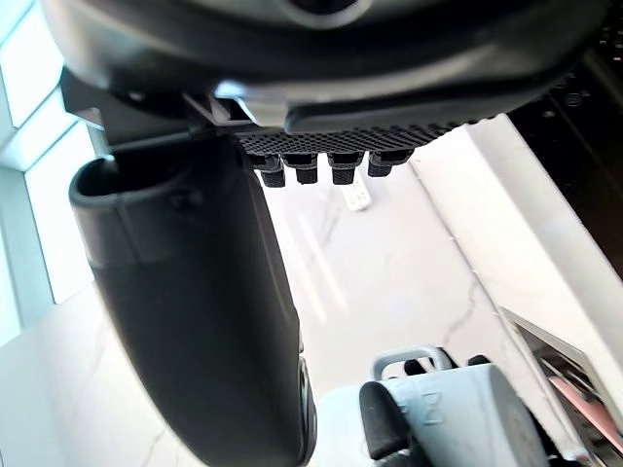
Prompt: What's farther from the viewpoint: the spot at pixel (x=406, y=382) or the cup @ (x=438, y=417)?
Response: The spot at pixel (x=406, y=382)

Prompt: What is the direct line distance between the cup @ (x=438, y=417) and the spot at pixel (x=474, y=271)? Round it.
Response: About 28 inches

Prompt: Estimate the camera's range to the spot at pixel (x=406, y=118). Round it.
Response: About 2 inches

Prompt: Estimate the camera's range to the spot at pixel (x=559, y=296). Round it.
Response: About 12 inches

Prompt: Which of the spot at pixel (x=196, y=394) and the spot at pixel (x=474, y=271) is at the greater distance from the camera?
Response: The spot at pixel (x=474, y=271)

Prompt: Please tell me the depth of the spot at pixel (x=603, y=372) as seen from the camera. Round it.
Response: About 11 inches

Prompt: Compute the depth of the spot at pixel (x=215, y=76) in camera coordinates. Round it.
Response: About 2 inches

